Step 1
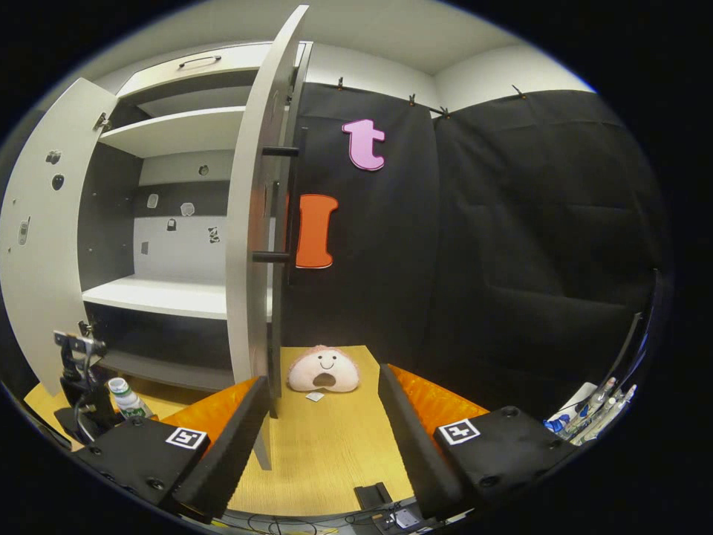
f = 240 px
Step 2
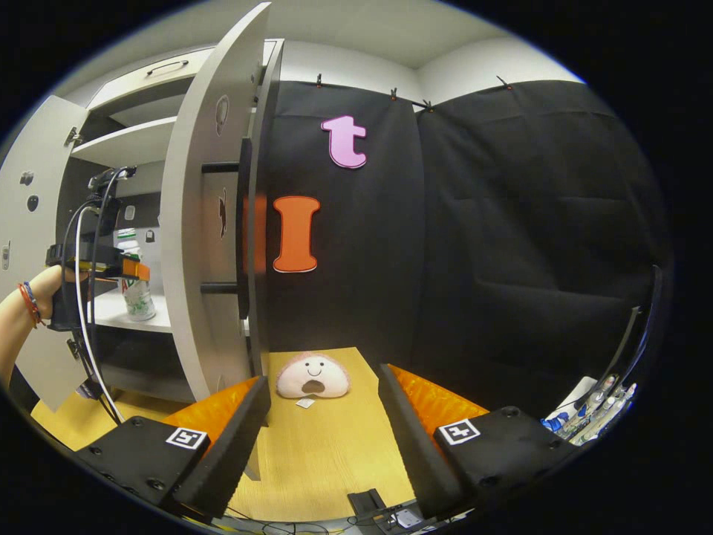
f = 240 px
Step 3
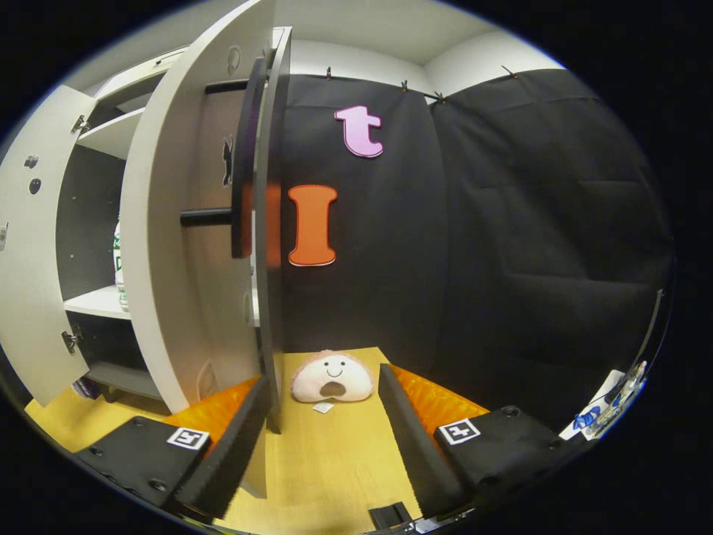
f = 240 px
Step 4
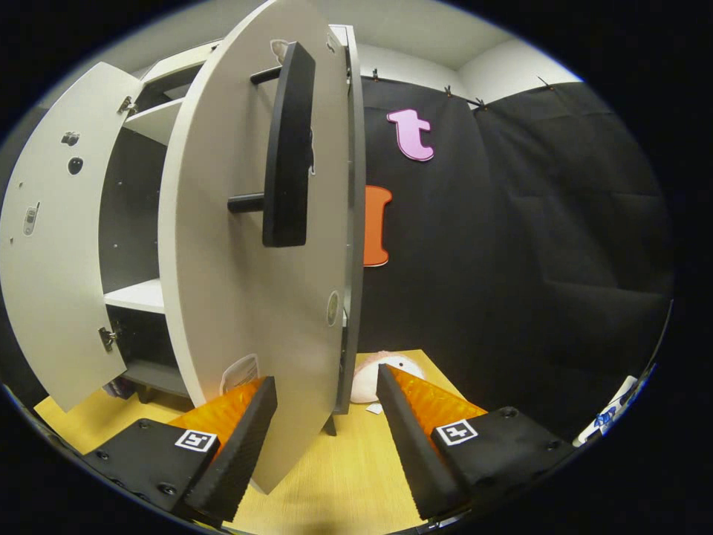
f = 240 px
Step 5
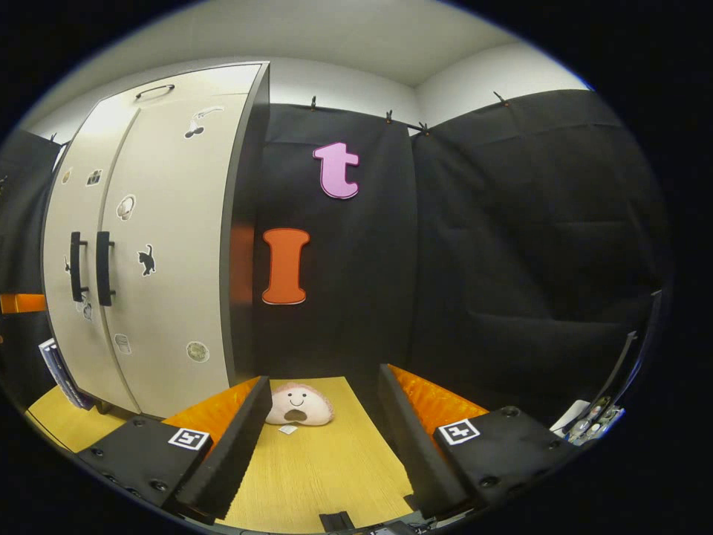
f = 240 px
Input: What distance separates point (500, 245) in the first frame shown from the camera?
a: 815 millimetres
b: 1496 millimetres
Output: a: 815 millimetres
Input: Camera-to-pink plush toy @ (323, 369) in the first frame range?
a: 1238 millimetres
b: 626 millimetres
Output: b: 626 millimetres
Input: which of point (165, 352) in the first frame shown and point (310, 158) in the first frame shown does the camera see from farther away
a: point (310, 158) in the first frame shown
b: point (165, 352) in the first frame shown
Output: a: point (310, 158) in the first frame shown
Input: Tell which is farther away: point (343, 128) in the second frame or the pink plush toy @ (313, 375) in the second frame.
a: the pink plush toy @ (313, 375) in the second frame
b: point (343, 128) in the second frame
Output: b: point (343, 128) in the second frame
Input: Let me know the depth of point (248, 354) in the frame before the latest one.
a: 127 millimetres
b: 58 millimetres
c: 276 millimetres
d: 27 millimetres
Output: a: 127 millimetres
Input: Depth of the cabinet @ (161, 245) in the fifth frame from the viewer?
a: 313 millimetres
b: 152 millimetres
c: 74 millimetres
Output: a: 313 millimetres
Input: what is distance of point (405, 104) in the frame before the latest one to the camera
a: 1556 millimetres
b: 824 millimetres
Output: b: 824 millimetres
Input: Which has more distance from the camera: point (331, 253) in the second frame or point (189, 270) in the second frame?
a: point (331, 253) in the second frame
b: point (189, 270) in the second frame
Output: a: point (331, 253) in the second frame
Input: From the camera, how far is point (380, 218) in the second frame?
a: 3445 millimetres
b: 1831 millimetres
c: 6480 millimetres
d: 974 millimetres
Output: d: 974 millimetres
